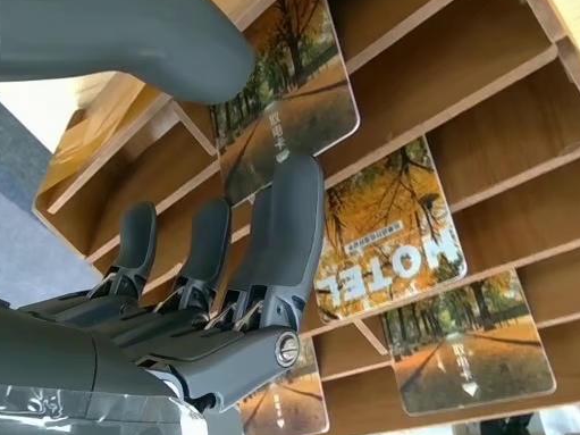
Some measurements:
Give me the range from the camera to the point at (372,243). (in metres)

Approximately 0.142 m.

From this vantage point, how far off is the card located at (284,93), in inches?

Estimated at 5.0 in.

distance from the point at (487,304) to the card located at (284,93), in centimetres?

Looks like 8.6 cm.

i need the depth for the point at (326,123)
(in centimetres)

Around 11.6 cm.

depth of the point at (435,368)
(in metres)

Roughly 0.155 m.

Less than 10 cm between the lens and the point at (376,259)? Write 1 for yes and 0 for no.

0

